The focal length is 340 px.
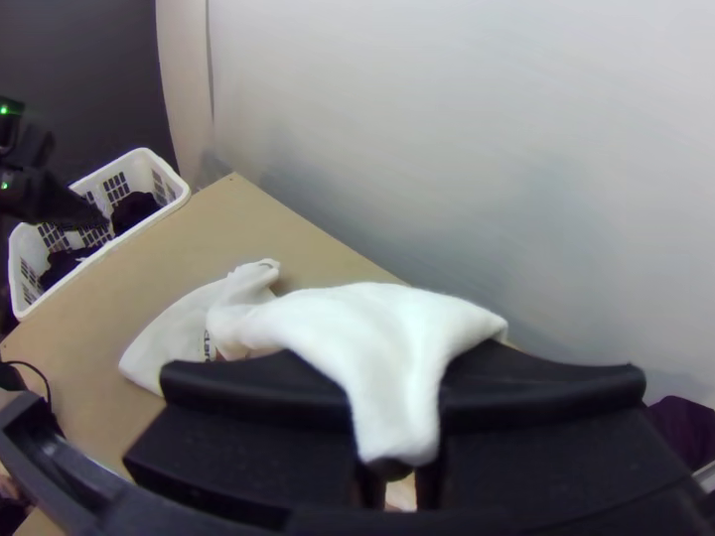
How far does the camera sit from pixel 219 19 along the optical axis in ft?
2.396

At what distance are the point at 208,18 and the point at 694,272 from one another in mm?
1345

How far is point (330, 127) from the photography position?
0.691 metres

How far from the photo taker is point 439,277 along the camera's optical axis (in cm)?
73.1

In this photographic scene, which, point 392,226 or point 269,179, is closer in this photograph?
point 392,226

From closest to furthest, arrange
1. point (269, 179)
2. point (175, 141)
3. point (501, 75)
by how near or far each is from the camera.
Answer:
1. point (501, 75)
2. point (269, 179)
3. point (175, 141)

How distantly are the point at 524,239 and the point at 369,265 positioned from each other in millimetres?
283

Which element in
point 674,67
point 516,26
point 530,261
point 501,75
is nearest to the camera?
point 674,67

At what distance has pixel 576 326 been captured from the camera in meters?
0.559

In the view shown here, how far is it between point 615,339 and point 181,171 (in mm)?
1869

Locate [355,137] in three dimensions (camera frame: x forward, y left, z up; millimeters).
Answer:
(664, 9, 266)

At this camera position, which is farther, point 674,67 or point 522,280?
point 522,280

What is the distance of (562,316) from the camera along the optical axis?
569mm

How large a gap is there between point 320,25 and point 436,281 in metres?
0.604

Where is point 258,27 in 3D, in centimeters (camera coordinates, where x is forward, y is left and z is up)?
(65.7, 26.6, 57.1)

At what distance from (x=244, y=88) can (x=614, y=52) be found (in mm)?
878

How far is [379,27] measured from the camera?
1.567ft

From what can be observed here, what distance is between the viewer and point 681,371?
1.409ft

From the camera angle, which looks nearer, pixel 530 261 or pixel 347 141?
pixel 530 261

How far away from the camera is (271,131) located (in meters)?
0.840

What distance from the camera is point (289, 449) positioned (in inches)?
1.62

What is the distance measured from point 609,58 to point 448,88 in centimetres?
26.0

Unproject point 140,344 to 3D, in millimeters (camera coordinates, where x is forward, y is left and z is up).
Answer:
(467, 358, -134)
